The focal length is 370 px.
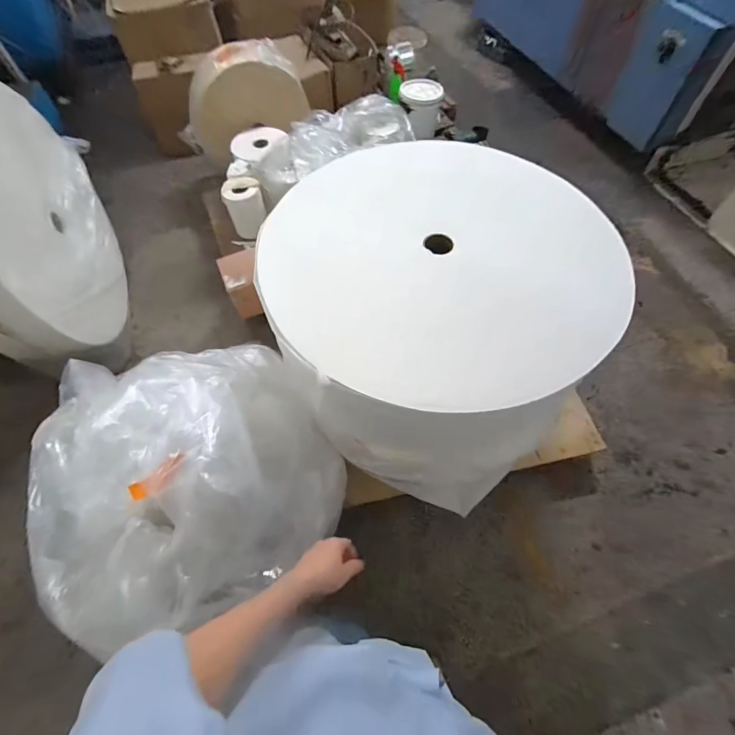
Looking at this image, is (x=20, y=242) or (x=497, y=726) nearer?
(x=497, y=726)

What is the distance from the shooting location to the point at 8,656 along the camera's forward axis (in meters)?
1.224

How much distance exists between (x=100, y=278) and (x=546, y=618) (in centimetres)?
211.3

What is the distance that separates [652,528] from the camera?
121.7 cm

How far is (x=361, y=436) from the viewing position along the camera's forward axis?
56.26 inches

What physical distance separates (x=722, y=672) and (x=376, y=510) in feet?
3.480

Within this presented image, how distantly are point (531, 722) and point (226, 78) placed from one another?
2765 millimetres

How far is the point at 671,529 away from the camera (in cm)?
117.9

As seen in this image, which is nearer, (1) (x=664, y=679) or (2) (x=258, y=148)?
(1) (x=664, y=679)

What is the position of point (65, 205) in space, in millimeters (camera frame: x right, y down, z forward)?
(-1172, -628, 1453)

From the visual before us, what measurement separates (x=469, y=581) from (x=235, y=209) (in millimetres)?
1796

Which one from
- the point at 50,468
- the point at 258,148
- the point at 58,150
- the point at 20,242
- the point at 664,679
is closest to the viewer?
the point at 50,468

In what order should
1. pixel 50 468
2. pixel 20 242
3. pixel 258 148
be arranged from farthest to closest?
pixel 258 148
pixel 20 242
pixel 50 468

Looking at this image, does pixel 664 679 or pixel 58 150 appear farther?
pixel 58 150

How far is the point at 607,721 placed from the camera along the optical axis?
994 mm

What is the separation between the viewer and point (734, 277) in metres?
1.974

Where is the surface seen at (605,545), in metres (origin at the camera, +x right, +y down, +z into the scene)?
(0.809, 0.606, 1.274)

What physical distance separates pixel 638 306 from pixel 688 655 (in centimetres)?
149.0

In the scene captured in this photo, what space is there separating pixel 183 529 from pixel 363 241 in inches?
31.71

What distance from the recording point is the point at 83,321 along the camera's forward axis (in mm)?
1529

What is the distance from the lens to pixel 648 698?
990 mm

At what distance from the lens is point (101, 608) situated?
0.695 m

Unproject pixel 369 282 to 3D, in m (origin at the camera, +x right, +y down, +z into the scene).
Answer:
(0.004, -0.230, 1.013)
